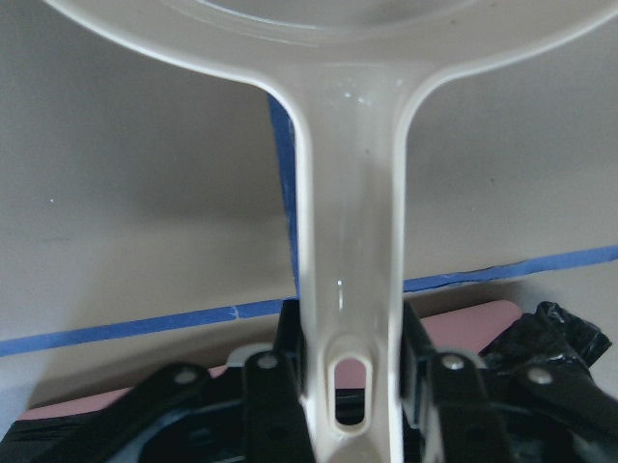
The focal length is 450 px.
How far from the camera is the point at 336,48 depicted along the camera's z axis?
0.468 feet

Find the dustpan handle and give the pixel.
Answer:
[348, 241]

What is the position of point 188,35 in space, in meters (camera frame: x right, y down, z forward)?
(-0.037, -0.058, 0.133)

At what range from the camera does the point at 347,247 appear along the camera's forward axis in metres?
0.135

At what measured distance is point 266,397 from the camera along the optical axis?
93mm

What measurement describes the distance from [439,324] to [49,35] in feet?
0.718

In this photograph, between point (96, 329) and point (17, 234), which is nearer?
point (17, 234)

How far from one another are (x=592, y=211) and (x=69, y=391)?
290 mm

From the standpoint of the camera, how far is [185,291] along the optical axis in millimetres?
223

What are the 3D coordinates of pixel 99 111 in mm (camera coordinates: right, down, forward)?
(-89, -50, 185)

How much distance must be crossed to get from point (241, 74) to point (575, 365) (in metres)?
0.189

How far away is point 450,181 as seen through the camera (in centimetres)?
21.3

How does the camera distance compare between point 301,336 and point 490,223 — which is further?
point 490,223

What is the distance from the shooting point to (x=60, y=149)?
0.623 ft

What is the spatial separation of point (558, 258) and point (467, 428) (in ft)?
0.603

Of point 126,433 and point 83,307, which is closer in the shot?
point 126,433

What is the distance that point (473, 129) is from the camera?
20.5 cm

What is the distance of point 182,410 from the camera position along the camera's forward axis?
95 mm
